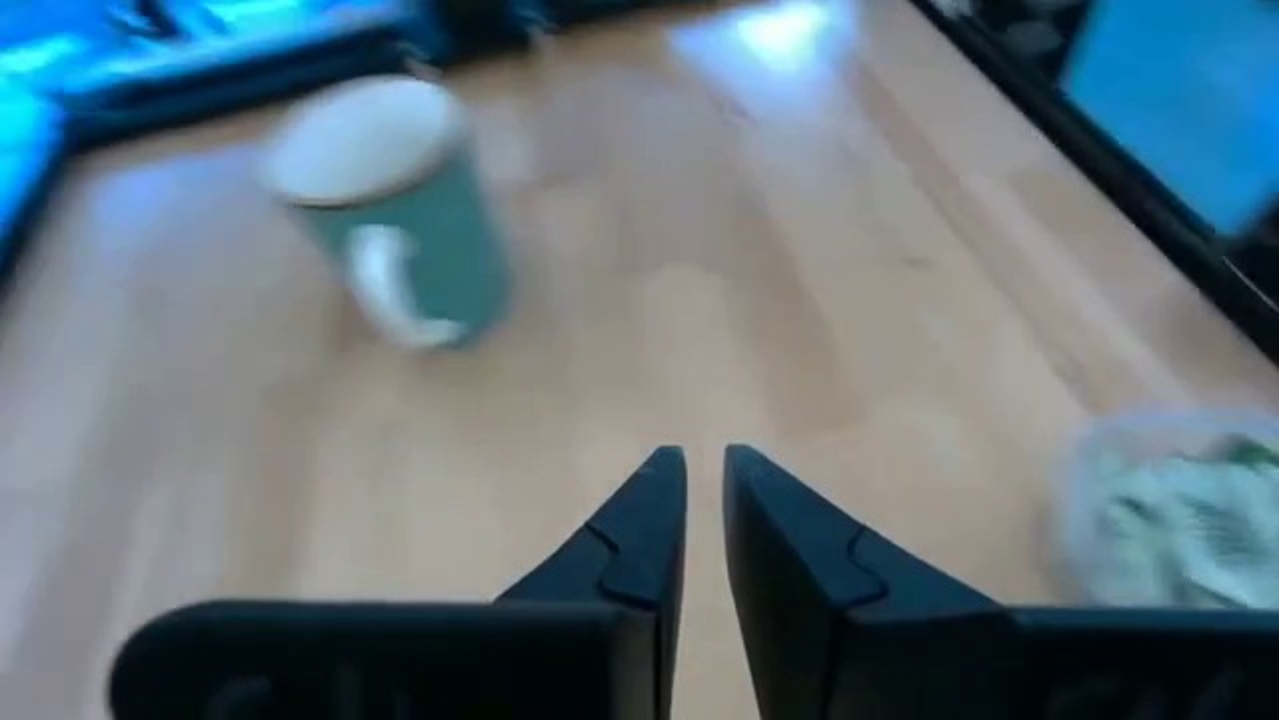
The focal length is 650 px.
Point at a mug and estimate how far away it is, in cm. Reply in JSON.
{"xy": [370, 161], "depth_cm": 28.6}
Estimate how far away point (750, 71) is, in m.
0.486
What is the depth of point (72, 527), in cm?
34.2
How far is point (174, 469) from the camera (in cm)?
35.3
